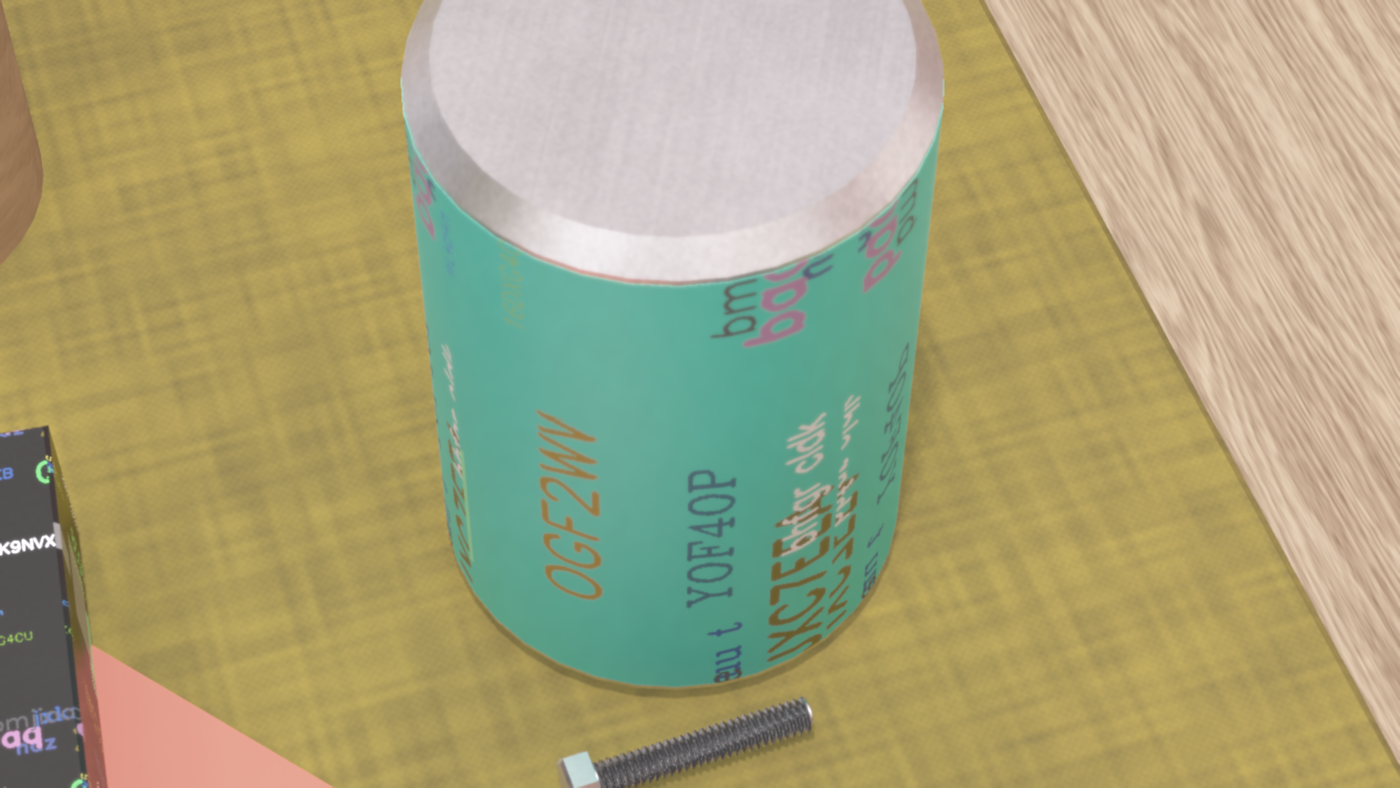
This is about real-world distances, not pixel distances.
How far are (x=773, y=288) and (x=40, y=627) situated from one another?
127 millimetres

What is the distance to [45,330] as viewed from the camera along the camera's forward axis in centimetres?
50.6

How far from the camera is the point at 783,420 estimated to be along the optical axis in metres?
0.408

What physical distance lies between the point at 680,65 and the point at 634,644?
99 millimetres

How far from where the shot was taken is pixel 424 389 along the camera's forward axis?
49.9cm

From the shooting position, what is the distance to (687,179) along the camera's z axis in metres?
0.383

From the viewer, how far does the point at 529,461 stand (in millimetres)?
420

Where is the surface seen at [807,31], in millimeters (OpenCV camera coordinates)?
(15, -49, 399)

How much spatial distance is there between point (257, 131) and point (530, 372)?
5.92 inches

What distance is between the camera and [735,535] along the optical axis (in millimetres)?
427

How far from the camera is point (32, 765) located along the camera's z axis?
1.372ft

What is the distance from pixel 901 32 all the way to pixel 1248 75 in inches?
40.45

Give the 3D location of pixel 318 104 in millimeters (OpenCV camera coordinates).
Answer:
(-70, -53, 538)

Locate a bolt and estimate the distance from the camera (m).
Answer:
(688, 749), 0.450 m

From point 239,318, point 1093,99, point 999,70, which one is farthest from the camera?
point 1093,99

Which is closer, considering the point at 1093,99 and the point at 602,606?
the point at 602,606

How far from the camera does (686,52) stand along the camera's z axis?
396 millimetres

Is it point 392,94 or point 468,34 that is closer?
point 468,34
